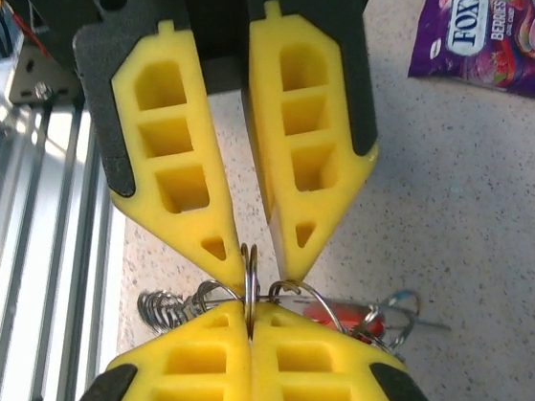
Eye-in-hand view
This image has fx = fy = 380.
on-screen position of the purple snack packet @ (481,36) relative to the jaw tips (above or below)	above
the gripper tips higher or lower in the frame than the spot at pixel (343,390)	higher
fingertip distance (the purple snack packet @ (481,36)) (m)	0.39
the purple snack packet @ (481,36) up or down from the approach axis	up
